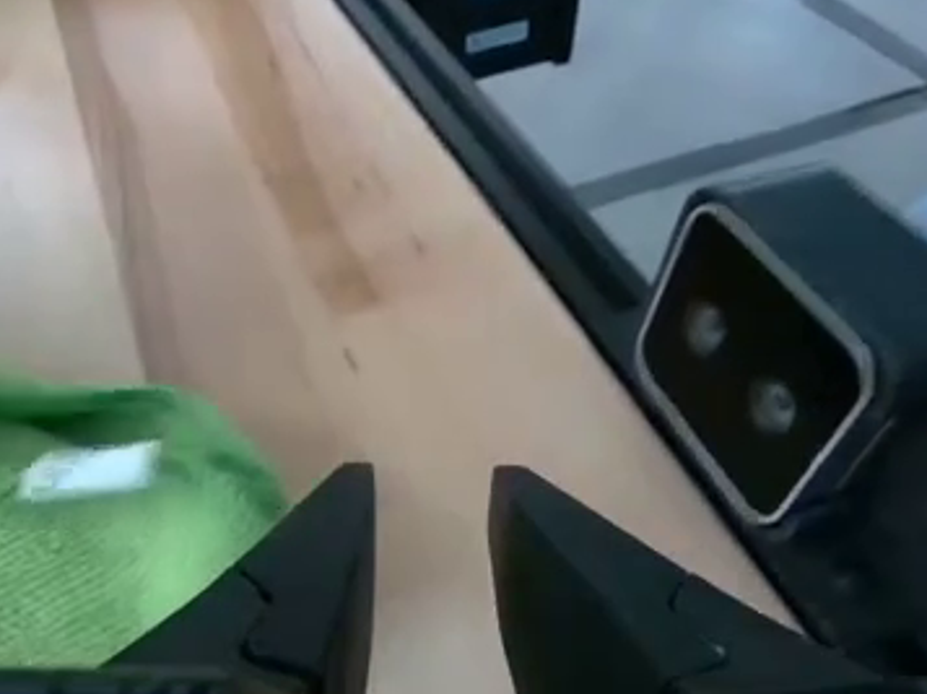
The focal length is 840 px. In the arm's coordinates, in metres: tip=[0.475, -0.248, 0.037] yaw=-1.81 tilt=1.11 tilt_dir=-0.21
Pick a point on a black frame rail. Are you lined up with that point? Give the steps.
Black frame rail: pixel (575, 224)
Where the gripper would land, going straight down: (448, 664)
Offset right in the image ≈ 0.039 m
Offset up in the image ≈ 0.114 m
Image right, in the arm's axes = (cos(yaw), sin(yaw)) = (cos(-1.81), sin(-1.81)) = (-0.237, -0.972)
Image up, in the arm's axes = (-sin(yaw), cos(yaw)) = (0.972, -0.237)
Move = offset right × image right + offset up × image up = 0.039 × (-0.237, -0.972) + 0.114 × (0.972, -0.237) = (0.102, -0.065) m
New position = tip + move = (0.475, -0.248) + (0.102, -0.065) = (0.577, -0.313) m
Length of the move = √(0.102² + (-0.065)²) = 0.121 m
Lined up (within 0.02 m)? 0.121 ≥ 0.02, so no
